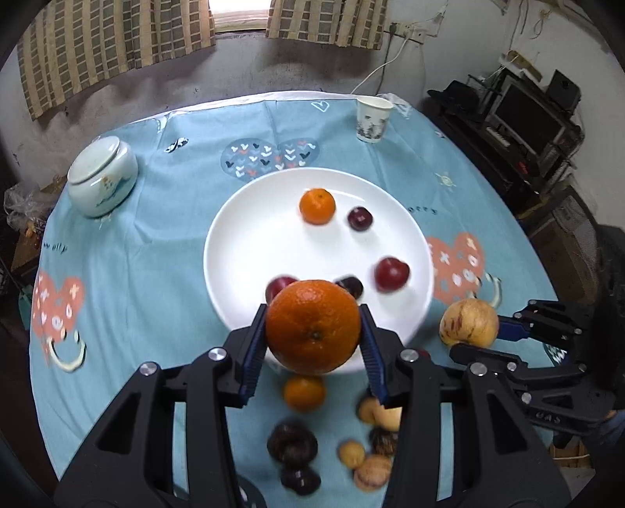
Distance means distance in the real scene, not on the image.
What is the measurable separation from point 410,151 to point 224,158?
35.8cm

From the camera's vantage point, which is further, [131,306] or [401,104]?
[401,104]

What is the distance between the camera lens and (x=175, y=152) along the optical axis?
0.352 metres

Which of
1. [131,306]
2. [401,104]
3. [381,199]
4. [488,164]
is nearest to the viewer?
[131,306]

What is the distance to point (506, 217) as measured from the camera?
370mm

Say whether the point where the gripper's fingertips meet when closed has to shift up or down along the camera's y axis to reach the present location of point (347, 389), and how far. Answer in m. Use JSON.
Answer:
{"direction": "down", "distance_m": 0.105}

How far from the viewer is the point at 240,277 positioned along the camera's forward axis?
247 mm

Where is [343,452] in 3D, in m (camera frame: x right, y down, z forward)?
(0.029, 0.189, 0.160)

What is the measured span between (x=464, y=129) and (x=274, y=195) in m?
1.093

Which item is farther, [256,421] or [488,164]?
[488,164]

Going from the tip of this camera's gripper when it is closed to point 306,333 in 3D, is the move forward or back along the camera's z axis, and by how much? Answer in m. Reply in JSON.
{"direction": "back", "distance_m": 0.039}

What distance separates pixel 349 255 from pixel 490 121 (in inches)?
62.15

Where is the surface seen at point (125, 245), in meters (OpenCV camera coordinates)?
(-0.248, -0.003, 0.249)

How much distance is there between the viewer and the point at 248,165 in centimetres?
35.6

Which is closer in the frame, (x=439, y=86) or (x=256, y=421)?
(x=256, y=421)

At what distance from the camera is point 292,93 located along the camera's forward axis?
0.503 metres

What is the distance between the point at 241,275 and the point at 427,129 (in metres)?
0.535

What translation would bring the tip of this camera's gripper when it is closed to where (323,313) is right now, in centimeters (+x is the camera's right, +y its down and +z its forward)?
(0.5, -0.8, -3.5)

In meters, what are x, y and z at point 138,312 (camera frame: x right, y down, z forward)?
(-0.196, 0.072, 0.212)

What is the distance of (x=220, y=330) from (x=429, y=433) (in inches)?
8.65

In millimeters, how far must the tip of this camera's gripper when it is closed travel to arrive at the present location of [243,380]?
65

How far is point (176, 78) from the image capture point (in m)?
0.666

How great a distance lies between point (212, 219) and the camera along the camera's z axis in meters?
0.292

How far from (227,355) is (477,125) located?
50.61 inches

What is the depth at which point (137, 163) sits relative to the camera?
1.034 ft

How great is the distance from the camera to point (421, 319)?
21.9 centimetres

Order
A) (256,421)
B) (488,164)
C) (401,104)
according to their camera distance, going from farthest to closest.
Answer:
(488,164) > (401,104) > (256,421)
